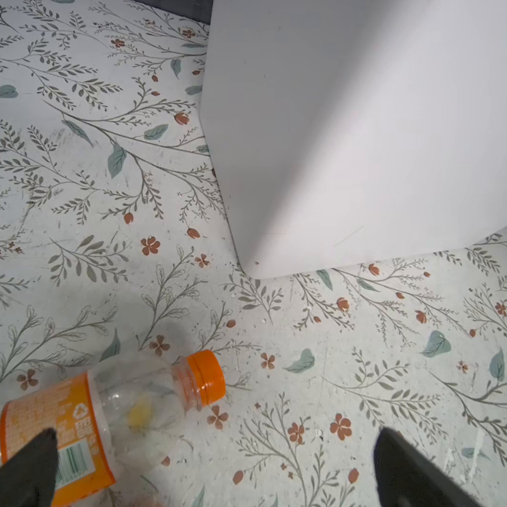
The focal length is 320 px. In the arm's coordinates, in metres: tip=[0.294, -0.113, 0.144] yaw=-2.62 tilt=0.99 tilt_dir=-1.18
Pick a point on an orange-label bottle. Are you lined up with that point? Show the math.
Orange-label bottle: at (75, 425)
Spot straight below the gripper: (171, 455)
Offset right in the image ≈ -0.052 m
Offset up in the image ≈ 0.012 m
Image right, in the arm's axes = (cos(yaw), sin(yaw)) = (cos(-2.62), sin(-2.62)) = (-0.867, -0.498)
Image up, in the arm's axes = (-sin(yaw), cos(yaw)) = (0.498, -0.867)
Move = offset right × image right + offset up × image up = -0.052 × (-0.867, -0.498) + 0.012 × (0.498, -0.867) = (0.051, 0.015) m
Goal = tip + move = (0.294, -0.113) + (0.051, 0.015) = (0.345, -0.098) m
Distance to move = √(0.051² + 0.015²) = 0.053 m
Lined up (within 0.02 m)? 0.053 ≥ 0.02, so no
